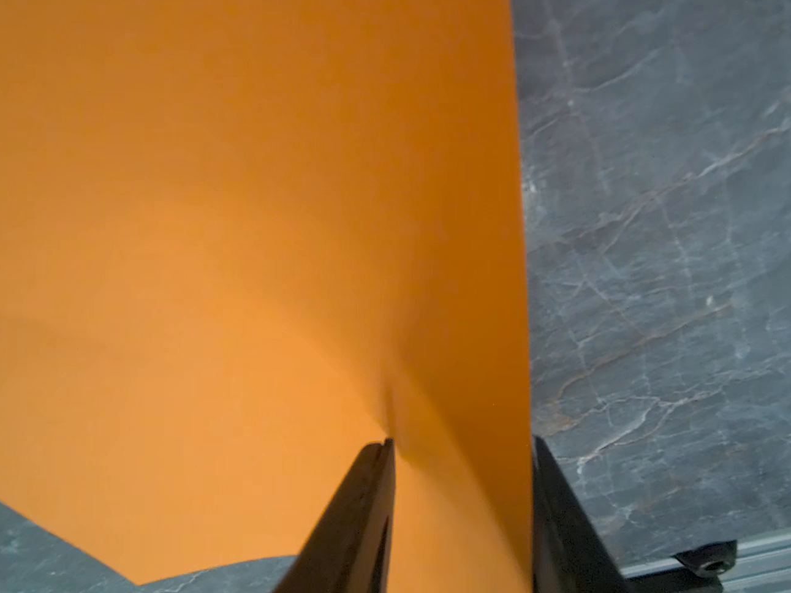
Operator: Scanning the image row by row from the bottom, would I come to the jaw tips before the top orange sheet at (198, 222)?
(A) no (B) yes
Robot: B
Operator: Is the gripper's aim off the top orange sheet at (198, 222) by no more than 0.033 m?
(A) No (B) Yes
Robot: A
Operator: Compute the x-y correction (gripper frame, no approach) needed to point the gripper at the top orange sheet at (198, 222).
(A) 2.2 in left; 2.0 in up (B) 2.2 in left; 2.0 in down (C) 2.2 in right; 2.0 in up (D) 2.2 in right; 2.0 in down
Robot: A
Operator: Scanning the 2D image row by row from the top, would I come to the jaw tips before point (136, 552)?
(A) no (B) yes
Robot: B
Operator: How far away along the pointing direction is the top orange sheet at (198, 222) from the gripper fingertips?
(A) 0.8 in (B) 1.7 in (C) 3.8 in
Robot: A
